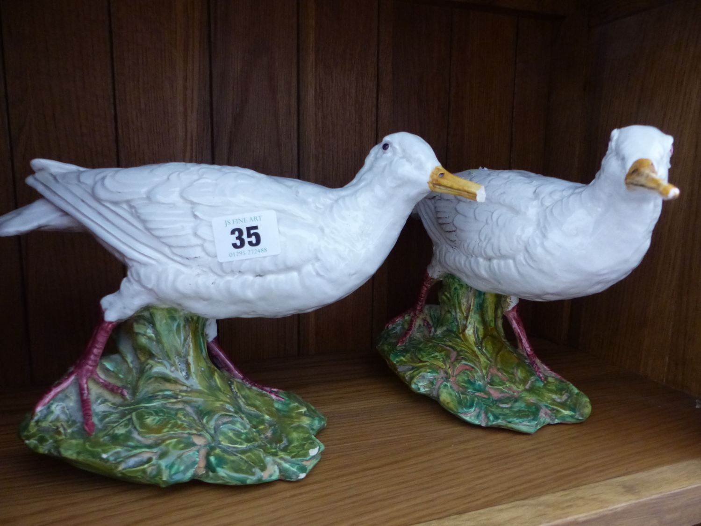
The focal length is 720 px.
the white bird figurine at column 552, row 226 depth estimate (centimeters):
47.6
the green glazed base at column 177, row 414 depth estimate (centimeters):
43.8
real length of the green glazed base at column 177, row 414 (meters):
0.181
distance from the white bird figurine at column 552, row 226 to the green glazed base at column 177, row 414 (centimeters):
26.7
